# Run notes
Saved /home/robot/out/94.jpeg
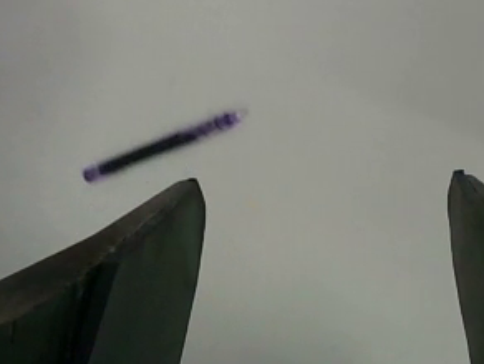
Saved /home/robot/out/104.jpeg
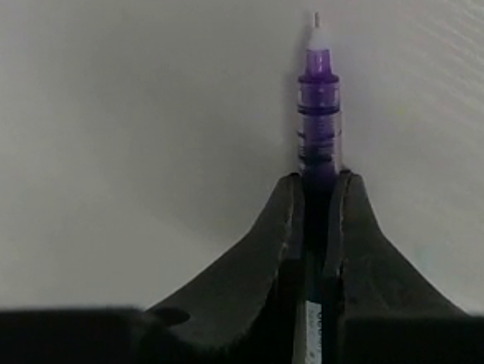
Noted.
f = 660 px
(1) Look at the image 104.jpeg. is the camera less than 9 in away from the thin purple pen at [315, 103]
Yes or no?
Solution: yes
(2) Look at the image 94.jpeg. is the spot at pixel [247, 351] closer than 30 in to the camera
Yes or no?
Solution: yes
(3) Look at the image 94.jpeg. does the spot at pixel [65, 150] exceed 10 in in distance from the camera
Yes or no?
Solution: yes
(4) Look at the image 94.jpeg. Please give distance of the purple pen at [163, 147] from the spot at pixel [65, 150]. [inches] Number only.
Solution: 3.1
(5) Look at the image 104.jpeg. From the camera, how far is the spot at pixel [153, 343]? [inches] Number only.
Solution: 1.5
